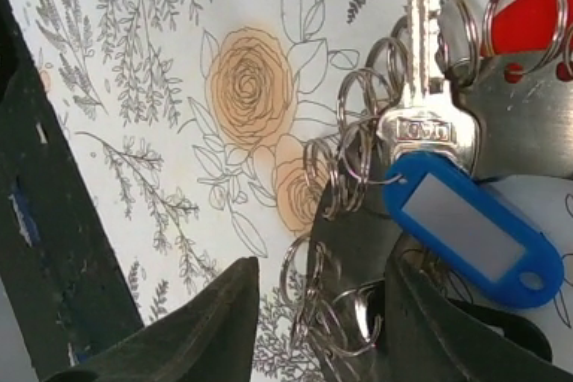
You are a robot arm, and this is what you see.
Prompt: How much does the blue-tagged key located at (455,217) measure along its longest side? (in cm)
Response: 4.9 cm

Prompt: Depth estimate for the blue-tagged key located at (455,217), please. (in cm)
Response: 14.0 cm

